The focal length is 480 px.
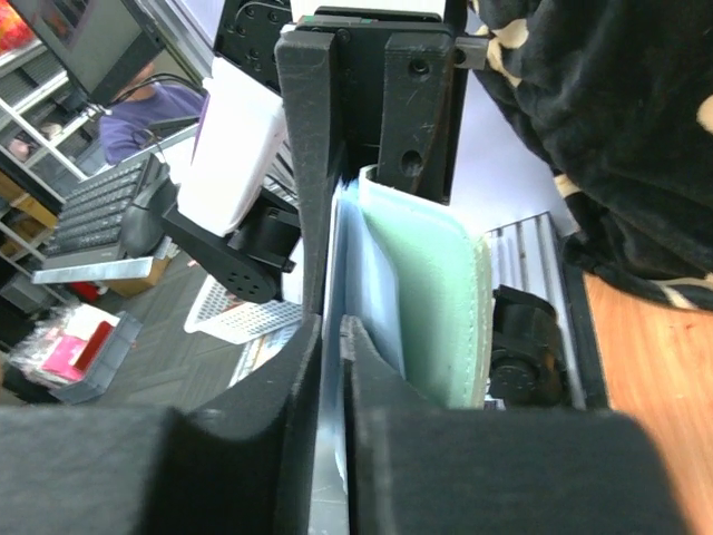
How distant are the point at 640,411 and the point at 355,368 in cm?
46.4

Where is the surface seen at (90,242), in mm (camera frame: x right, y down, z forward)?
(-351, -33, 628)

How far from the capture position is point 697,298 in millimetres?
483

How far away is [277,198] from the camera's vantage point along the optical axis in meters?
0.47

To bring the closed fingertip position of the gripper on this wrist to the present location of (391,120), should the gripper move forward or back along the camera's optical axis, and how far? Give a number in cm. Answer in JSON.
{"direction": "forward", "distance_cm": 2.5}

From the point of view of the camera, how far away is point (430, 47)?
16.1cm

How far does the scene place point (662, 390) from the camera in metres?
0.46

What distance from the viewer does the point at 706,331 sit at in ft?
1.55

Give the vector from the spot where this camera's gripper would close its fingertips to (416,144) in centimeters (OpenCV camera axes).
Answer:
(2.9, -6.4, 2.9)

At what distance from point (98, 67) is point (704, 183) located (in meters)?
0.68

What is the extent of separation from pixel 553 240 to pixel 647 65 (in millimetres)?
337

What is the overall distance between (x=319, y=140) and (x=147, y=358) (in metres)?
3.33

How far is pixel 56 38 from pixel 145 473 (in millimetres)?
759

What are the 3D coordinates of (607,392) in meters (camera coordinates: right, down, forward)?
(0.256, 0.128, 0.487)

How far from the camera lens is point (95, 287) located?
172.70 inches

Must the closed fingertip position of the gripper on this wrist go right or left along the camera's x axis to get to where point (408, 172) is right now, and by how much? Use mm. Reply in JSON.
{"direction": "right", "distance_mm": 27}

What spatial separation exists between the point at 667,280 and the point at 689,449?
0.18m

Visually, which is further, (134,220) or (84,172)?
(84,172)

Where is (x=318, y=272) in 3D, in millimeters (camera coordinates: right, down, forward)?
(-15, 2, 193)

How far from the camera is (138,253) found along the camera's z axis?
0.51 m

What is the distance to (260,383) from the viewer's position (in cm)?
9.0

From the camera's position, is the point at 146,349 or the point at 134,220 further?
the point at 146,349

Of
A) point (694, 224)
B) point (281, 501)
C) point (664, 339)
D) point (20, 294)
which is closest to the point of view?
point (281, 501)

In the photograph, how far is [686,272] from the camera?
1.566ft

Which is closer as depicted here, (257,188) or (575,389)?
(257,188)

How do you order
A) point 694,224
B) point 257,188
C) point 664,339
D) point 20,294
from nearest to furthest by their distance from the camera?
1. point 257,188
2. point 694,224
3. point 664,339
4. point 20,294

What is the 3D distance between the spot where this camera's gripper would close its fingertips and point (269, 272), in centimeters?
30.9
